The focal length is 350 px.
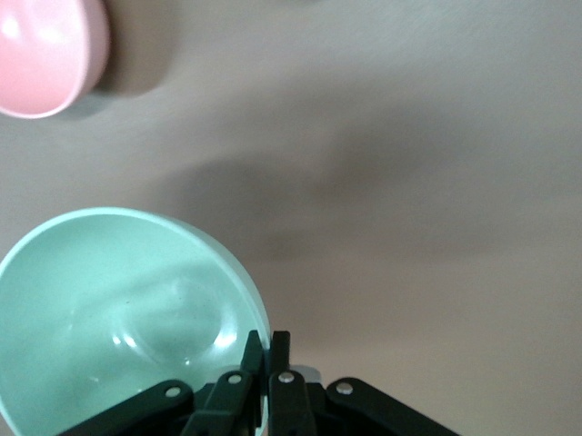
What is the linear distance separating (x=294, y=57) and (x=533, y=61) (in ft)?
0.531

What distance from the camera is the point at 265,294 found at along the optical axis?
36.3 centimetres

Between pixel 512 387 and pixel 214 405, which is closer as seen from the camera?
pixel 214 405

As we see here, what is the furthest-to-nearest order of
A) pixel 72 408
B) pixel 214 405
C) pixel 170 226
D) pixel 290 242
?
pixel 290 242
pixel 72 408
pixel 170 226
pixel 214 405

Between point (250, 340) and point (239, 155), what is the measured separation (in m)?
0.189

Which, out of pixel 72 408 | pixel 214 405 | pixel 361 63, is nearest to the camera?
pixel 214 405

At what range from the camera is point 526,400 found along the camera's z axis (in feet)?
1.157

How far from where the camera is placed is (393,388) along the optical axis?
1.254 feet

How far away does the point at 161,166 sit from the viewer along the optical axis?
32.3 cm

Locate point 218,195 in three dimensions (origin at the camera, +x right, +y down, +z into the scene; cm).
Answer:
(-6.9, -2.2, 32.4)

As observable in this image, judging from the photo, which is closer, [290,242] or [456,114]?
[456,114]

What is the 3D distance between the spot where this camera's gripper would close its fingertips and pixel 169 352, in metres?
0.072

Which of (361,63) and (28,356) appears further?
(361,63)

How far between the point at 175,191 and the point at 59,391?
197mm

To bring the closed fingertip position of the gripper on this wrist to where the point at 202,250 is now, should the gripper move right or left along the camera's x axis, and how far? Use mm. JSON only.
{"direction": "left", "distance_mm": 34}

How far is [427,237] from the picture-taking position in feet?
0.980

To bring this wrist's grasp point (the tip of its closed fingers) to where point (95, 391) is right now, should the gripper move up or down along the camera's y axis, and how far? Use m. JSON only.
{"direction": "down", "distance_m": 0.030}

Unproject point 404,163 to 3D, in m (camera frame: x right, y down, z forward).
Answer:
(0.087, -0.044, 0.277)

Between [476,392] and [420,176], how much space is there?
24.7 cm

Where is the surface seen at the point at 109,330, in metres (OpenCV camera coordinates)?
(-0.099, 0.060, 0.189)

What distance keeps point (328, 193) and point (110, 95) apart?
207 mm

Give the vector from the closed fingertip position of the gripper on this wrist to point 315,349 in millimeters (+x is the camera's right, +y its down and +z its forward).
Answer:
(35, 81, 218)

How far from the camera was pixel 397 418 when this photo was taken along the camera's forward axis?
0.094m

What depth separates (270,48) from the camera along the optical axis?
26.1cm

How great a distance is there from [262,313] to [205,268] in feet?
0.155

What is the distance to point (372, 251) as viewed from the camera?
31.6 centimetres

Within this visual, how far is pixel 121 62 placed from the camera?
0.948ft
